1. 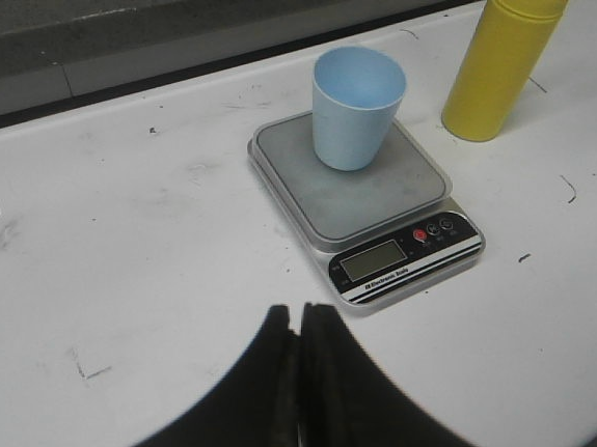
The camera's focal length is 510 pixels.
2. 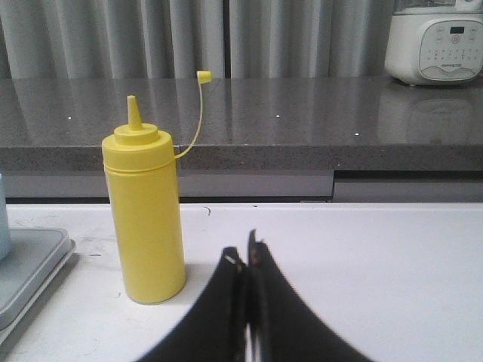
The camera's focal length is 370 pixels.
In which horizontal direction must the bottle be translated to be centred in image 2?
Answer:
right
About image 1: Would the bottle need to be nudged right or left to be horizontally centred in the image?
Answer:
left
